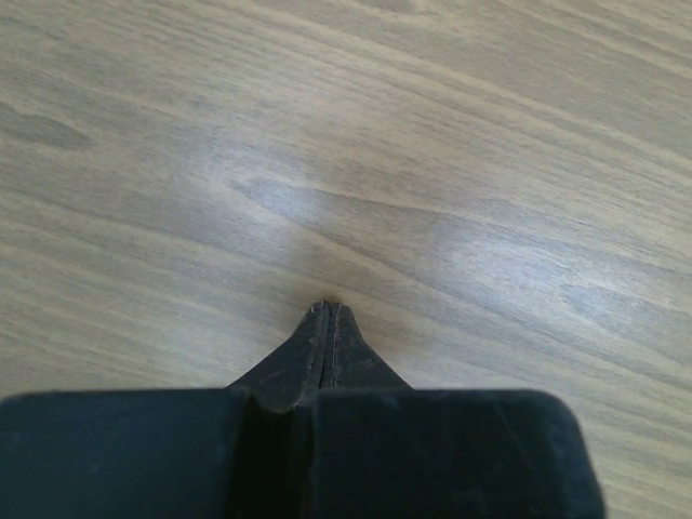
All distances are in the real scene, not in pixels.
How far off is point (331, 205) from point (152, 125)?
65mm

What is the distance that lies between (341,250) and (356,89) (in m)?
0.054

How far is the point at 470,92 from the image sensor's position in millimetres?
139

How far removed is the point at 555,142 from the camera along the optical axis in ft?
0.467

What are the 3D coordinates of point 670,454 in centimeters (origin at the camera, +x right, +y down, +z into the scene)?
(12.6, 7.4, 16.4)

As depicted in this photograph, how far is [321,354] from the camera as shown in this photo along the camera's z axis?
9.7 centimetres

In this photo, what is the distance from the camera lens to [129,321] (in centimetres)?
15.3

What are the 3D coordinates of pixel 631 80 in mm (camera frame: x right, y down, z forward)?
(94, -61, 139)

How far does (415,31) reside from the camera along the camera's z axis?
0.136 meters

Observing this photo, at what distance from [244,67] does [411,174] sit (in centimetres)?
6.5

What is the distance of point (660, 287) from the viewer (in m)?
0.152

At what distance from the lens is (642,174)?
0.473ft

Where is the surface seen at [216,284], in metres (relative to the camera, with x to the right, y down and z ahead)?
(-0.047, 0.007, 0.151)

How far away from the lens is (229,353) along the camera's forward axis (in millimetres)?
155

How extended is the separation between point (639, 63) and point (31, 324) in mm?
230

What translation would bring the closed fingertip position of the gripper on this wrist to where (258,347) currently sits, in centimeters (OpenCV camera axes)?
(-2.7, 1.4, 0.6)

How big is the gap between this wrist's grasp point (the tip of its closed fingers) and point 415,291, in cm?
3.1

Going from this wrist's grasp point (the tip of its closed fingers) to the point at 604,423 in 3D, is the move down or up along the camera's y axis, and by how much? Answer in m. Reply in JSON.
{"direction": "down", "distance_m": 0.045}

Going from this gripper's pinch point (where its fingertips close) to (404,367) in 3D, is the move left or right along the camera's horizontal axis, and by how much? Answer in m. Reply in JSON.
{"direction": "right", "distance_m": 0.027}

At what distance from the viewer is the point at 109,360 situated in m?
0.156

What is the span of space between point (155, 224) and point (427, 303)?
100 millimetres
